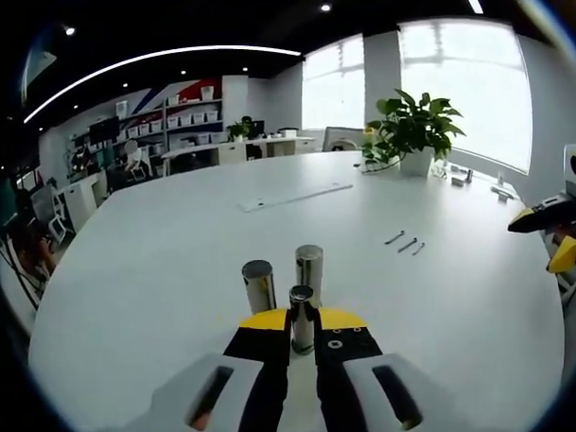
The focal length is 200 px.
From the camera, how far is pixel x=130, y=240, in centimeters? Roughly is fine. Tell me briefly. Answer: Around 28 centimeters.
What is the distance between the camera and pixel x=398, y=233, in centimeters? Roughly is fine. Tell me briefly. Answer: Close to 28 centimeters.
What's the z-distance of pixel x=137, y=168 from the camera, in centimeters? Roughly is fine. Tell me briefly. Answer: About 323 centimeters.
